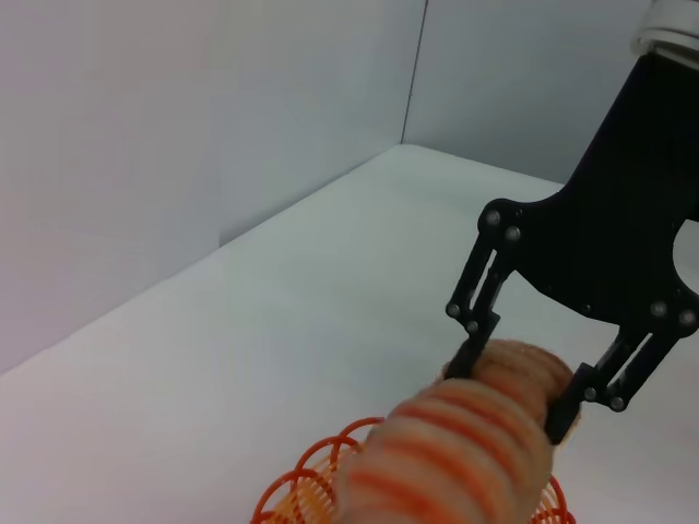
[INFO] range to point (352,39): 65.8 centimetres
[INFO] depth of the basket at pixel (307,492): 31.0 centimetres
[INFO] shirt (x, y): not in view
